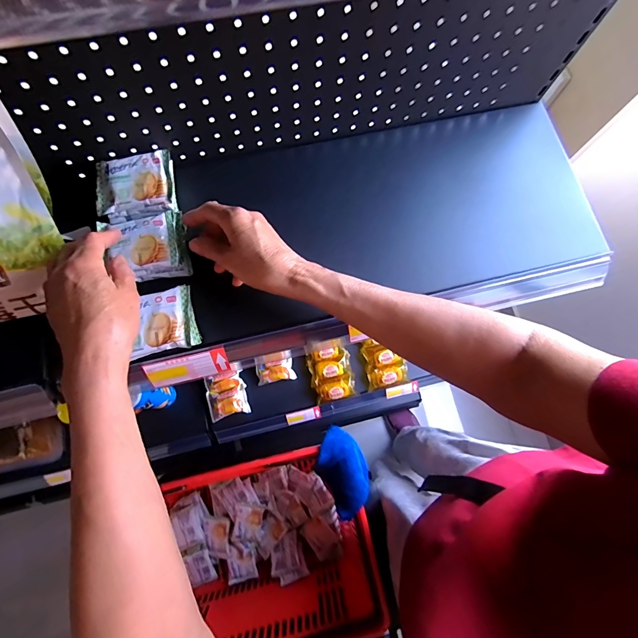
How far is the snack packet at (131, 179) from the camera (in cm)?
41.8
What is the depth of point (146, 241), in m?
0.390
